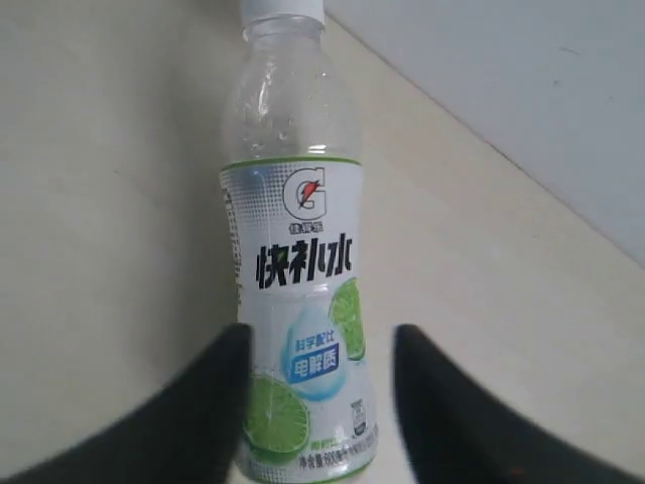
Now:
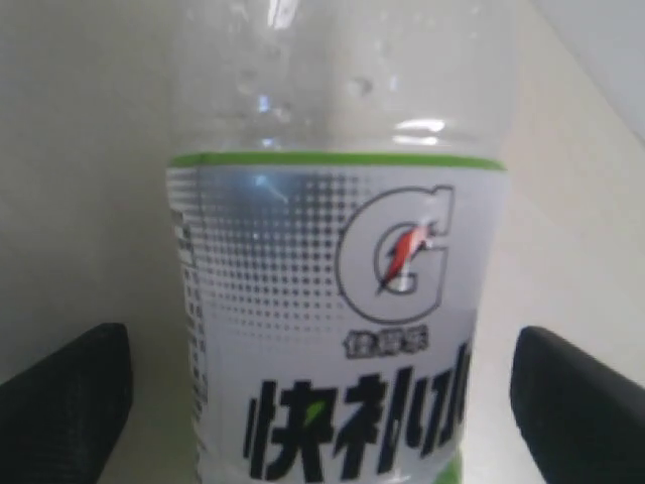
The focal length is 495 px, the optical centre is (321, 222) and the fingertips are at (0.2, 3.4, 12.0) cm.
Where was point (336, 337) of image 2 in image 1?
[285, 226]
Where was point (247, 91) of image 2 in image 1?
[246, 140]
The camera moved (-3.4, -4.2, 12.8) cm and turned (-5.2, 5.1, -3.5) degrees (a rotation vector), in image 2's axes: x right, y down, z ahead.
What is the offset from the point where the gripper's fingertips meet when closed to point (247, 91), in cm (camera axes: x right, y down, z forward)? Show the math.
Match in image 1: (246, 140)
Lens distortion: too large to triangulate
Estimated depth ≈ 14.1 cm
Right of the camera = (x − centre x) × depth ÷ focal length = (247 − 321) × 14.1 ÷ 495 = -2.1 cm
Down from the camera = (y − centre y) × depth ÷ focal length = (91 − 222) × 14.1 ÷ 495 = -3.7 cm
Offset = (right, down, depth) − fingertips = (-2.1, -3.7, 14.1) − (0.2, 3.4, 12.0) = (-2.3, -7.1, 2.1) cm
Between the fingers? no
